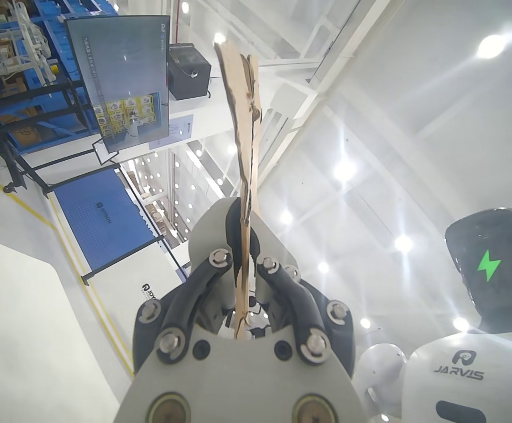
Pulling the dark screen toward the side edge of the photo it's closest to: right or left?
Options: left | right

left

Would a small pan to the right move the dark screen closer to the edge of the picture?
Options: yes | no

yes

